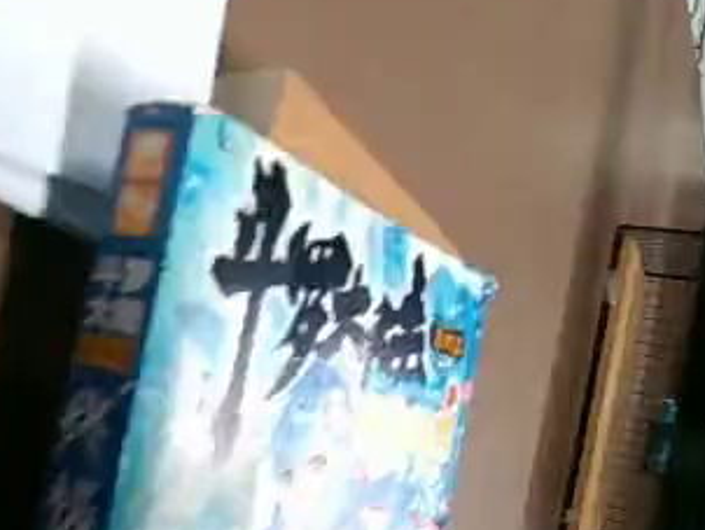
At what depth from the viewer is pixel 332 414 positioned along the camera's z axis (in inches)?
7.79

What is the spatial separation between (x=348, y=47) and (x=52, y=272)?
13.7 centimetres

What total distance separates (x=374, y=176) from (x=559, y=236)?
0.366 metres

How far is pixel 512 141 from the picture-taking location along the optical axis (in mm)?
452

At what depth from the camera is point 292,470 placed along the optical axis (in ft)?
0.608

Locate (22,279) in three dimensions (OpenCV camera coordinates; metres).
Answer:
(-0.059, 0.002, 0.158)

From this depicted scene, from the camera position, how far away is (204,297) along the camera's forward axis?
0.153 m

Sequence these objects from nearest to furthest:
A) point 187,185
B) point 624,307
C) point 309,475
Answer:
point 187,185 → point 309,475 → point 624,307

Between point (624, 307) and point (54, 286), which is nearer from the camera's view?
point (54, 286)

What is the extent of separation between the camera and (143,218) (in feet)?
0.480

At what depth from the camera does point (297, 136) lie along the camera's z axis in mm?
210

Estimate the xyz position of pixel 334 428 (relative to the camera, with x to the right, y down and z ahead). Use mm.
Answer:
(-4, 36, 200)

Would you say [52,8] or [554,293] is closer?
[52,8]

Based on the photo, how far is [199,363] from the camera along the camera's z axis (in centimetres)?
15.4

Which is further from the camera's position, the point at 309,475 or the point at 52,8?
the point at 309,475

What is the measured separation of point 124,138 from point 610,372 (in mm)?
705

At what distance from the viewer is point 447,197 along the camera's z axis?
0.373m

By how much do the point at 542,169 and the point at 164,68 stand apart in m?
0.368

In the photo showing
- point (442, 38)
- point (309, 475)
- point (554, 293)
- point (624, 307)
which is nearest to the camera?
point (309, 475)

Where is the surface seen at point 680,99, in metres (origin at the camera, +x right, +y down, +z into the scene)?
(0.381, -0.192, 1.105)

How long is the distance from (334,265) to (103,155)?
0.174 ft

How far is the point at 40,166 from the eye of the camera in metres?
0.156

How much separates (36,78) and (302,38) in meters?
0.105
